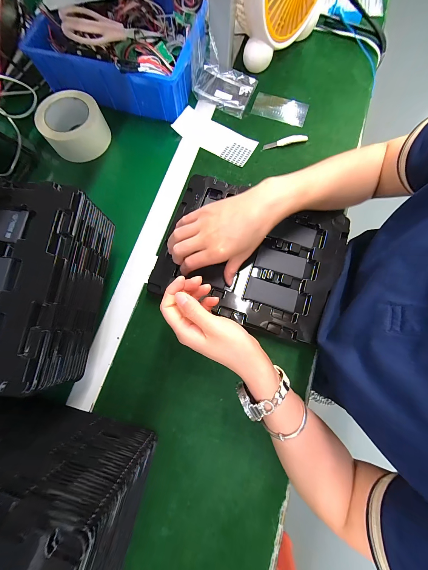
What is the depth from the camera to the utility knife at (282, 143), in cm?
42.9
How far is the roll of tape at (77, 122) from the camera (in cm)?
41.2
